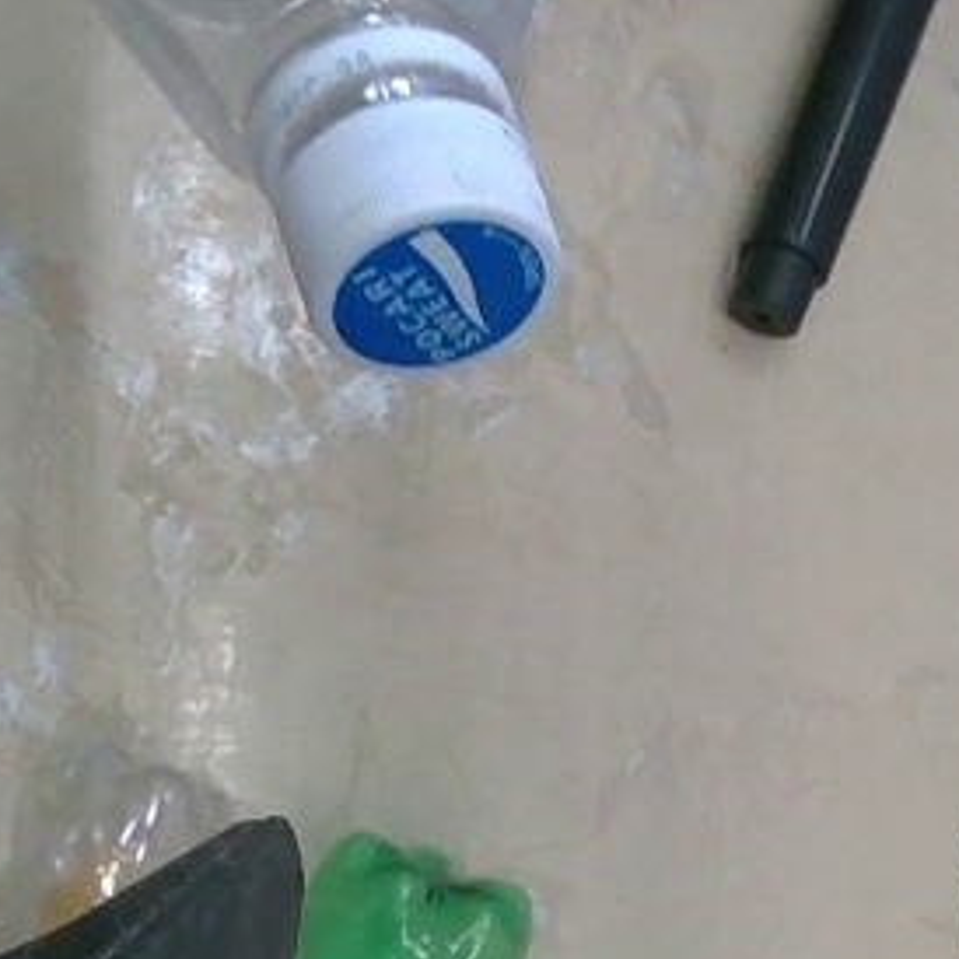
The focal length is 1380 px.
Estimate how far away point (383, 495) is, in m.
0.405
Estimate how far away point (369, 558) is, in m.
0.401
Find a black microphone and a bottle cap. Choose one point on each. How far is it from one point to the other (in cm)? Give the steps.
Black microphone: pixel (862, 71), depth ~ 45.2 cm
Bottle cap: pixel (411, 208), depth ~ 14.4 cm
Offset across the image ~ 18.1 cm
Depth offset = 45.2 - 14.4 = 30.8 cm
Distance = sqrt(offset across the image**2 + depth offset**2) = sqrt(18.1**2 + 30.8**2) = 35.7 cm
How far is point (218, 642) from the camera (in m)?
0.382
